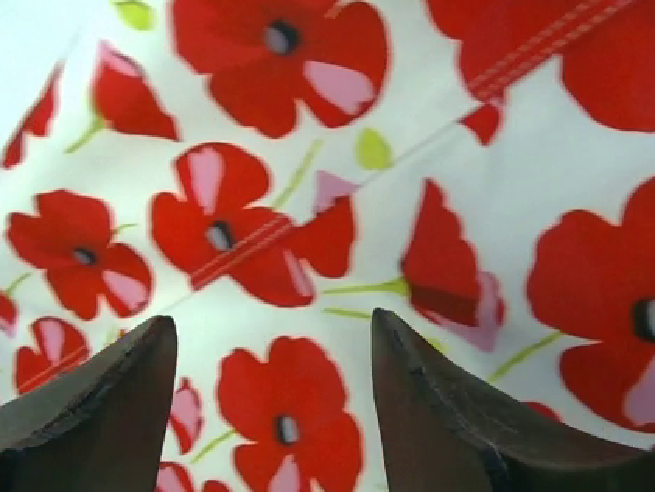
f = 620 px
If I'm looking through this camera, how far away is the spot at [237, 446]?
Its depth is about 240 millimeters.
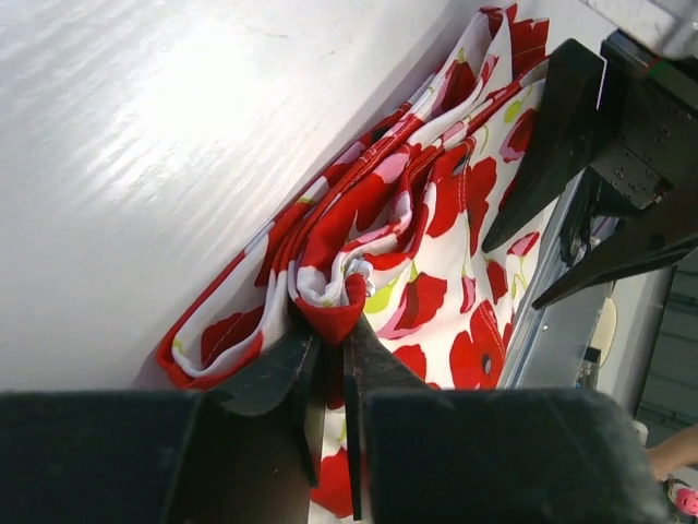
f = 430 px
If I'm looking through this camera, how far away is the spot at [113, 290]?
Its depth is about 91 millimeters.
